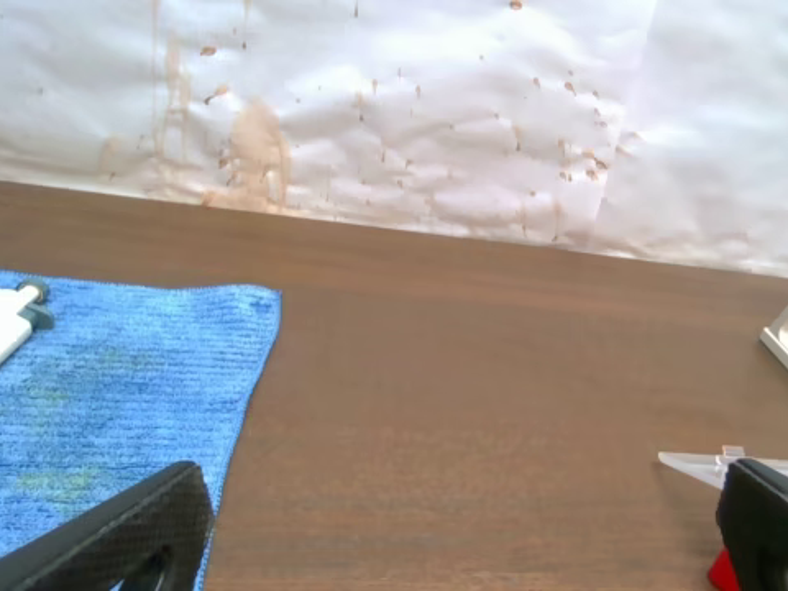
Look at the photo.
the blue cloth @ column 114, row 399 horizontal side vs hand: left
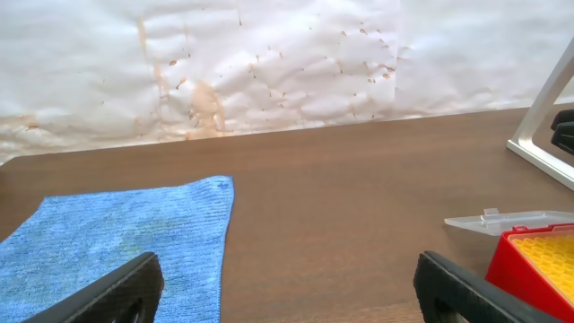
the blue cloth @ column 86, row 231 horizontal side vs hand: left
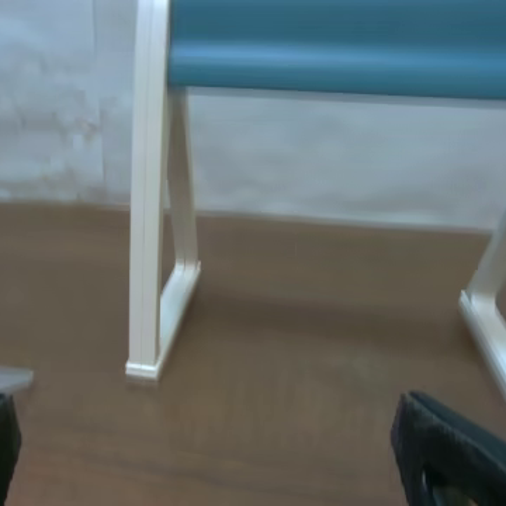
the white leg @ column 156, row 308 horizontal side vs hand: left
